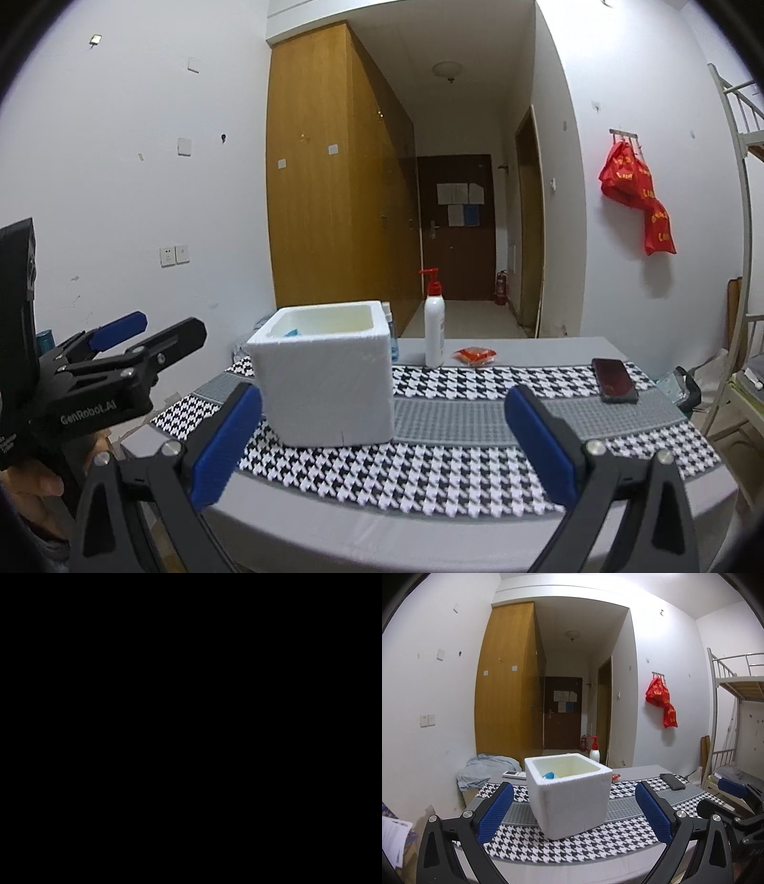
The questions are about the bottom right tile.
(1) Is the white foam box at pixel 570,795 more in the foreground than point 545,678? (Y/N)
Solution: Y
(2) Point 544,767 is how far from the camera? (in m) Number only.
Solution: 0.42
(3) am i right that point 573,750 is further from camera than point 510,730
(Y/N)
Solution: Y
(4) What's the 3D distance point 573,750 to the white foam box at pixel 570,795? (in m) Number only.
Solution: 3.79
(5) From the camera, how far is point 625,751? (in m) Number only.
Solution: 1.82
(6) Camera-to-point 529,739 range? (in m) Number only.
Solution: 2.12
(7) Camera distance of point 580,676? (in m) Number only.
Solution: 3.93
